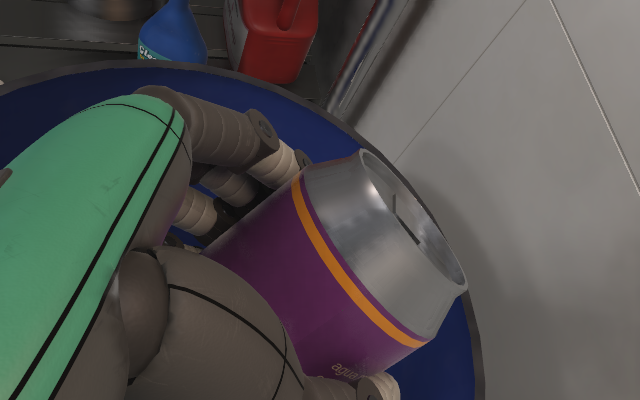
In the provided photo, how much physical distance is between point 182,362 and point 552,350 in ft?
1.755

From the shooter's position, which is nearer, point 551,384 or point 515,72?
point 551,384

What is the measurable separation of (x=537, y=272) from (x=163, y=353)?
0.537m

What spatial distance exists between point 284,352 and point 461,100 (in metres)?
0.618

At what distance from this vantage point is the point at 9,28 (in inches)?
35.67

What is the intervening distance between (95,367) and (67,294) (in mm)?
11

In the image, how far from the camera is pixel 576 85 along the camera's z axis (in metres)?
0.518

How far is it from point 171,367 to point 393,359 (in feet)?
0.283

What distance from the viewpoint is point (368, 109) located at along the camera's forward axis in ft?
3.049

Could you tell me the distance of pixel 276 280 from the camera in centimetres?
15.5

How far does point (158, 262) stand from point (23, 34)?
3.147 ft

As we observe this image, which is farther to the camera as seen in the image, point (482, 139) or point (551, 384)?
point (482, 139)

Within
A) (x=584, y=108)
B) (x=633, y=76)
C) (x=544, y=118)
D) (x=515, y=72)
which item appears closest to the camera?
(x=633, y=76)

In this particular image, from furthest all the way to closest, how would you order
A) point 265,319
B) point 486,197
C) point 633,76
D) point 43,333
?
point 486,197, point 633,76, point 265,319, point 43,333

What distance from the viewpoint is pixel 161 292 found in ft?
0.317

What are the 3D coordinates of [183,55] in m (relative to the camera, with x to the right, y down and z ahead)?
(-0.200, -0.212, 0.840)

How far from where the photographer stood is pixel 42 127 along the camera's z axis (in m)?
0.497

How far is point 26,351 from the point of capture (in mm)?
74

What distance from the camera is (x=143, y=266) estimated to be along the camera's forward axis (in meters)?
0.098

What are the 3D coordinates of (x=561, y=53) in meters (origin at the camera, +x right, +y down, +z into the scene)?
(0.225, -0.137, 0.534)

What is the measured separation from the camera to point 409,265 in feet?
0.497

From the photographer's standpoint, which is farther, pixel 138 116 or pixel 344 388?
pixel 344 388

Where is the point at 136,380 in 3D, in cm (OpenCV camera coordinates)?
(-3.1, 3.0, 9.6)
